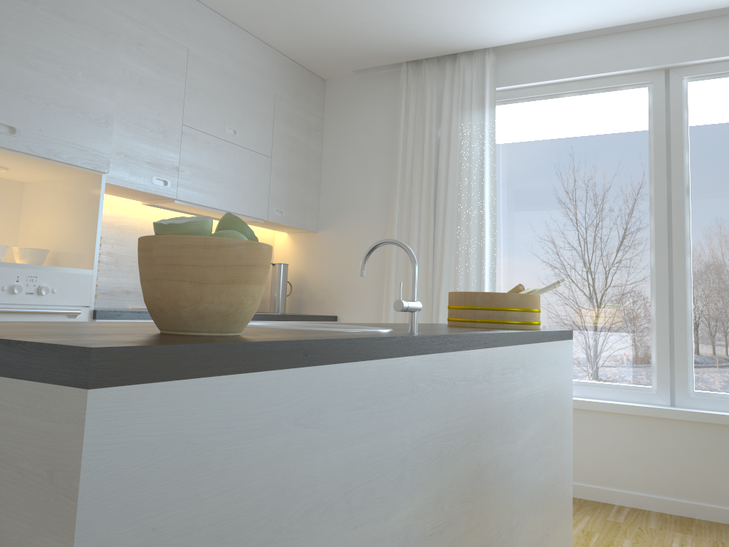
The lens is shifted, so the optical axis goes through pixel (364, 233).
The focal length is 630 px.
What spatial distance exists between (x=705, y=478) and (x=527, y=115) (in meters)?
2.30

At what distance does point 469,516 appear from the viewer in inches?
60.0

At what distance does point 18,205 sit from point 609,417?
3279mm

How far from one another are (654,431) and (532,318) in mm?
1493

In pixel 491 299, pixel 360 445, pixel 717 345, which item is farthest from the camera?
pixel 717 345

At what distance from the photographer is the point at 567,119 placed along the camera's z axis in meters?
3.93

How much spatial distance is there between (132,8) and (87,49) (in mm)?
582

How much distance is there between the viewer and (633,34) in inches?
146

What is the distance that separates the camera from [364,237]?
4.43m

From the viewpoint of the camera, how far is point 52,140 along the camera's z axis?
8.37ft

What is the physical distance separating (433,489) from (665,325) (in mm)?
2646

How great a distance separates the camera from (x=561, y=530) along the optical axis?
241 centimetres

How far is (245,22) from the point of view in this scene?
3.83 metres

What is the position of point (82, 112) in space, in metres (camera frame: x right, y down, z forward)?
(-1.20, -0.52, 2.67)

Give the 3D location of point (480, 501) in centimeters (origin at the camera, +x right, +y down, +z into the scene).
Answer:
(29, 68, 160)

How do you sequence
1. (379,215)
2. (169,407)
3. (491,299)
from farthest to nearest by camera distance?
(379,215) > (491,299) > (169,407)

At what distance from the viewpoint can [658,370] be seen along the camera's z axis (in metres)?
3.49

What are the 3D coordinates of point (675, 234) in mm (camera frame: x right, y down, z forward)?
(1742, 5, 3532)

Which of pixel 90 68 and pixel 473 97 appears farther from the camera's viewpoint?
pixel 473 97

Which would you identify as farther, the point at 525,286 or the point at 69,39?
the point at 525,286

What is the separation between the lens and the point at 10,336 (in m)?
0.72

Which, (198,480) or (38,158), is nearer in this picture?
(198,480)

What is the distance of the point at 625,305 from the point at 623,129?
1045 mm
